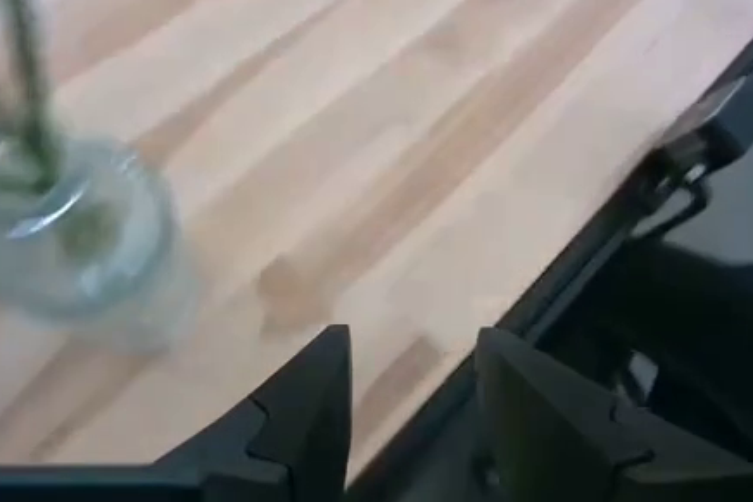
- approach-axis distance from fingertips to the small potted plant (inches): 2.3
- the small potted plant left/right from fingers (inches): 3.8 left
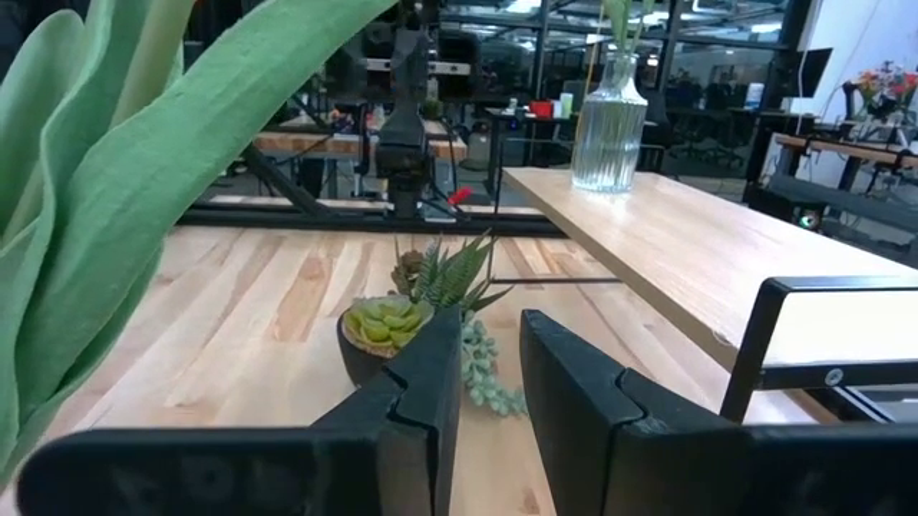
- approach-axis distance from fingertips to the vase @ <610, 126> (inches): 14.1
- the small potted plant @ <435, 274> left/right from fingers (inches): 1.1 left
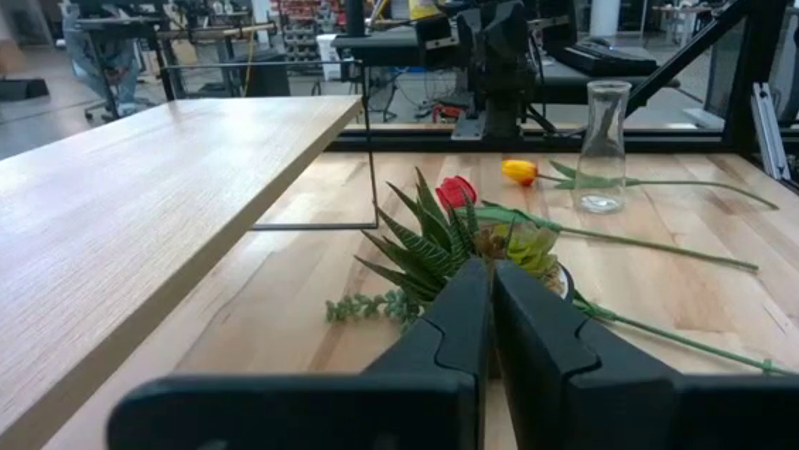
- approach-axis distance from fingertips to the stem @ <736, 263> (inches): 12.0
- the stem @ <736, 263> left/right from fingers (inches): 10.7 right
